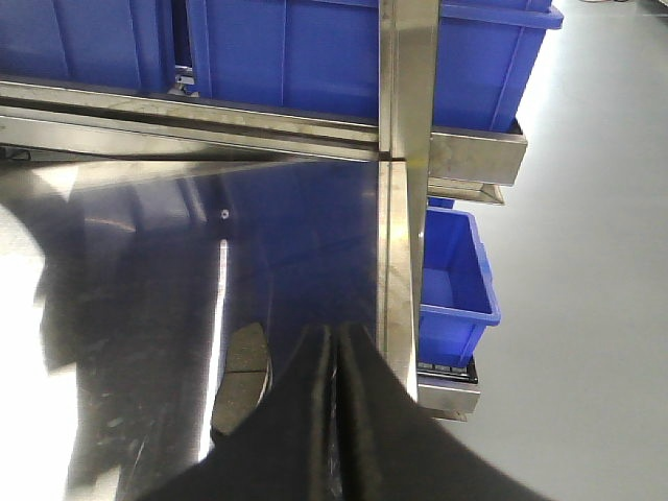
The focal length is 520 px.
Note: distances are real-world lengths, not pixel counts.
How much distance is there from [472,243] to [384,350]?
0.876 m

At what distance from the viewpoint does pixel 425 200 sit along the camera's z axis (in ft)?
2.200

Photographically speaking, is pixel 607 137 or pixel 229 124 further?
pixel 607 137

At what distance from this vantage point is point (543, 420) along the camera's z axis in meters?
1.253

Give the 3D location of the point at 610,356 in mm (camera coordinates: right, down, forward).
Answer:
(742, 328, 1395)

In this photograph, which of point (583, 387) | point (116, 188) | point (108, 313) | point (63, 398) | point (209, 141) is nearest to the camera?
point (63, 398)

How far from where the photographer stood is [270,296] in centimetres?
46.2

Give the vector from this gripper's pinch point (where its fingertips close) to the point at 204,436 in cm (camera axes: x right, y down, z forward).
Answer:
(-8.9, 10.9, 23.5)

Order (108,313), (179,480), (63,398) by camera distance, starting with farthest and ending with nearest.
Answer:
(108,313) → (63,398) → (179,480)

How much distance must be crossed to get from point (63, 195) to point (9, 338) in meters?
0.228

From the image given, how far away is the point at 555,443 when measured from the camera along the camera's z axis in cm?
120.5

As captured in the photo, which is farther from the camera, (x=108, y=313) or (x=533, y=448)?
(x=533, y=448)

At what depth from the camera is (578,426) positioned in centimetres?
123.6

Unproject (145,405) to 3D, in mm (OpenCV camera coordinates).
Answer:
(-136, 125, 377)

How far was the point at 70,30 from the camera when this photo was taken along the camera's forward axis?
0.677 meters

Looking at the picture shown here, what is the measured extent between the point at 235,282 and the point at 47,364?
163 mm

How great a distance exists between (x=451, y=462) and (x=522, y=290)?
5.425 feet

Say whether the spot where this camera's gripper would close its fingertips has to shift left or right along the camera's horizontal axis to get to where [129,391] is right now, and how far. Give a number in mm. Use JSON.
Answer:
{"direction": "left", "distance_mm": 152}

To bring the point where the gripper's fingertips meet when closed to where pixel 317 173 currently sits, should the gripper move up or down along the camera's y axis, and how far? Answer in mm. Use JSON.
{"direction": "up", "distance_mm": 105}

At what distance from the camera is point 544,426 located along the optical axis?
1240mm

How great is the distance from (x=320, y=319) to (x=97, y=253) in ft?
0.820

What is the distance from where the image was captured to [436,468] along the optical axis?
2.53 inches

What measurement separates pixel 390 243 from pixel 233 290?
0.161 m

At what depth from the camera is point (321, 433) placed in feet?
0.252

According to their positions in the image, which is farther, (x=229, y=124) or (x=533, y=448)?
(x=533, y=448)

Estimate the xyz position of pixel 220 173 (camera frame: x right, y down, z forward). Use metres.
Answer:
(-0.140, -0.076, 0.641)

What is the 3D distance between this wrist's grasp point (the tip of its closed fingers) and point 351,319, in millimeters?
319
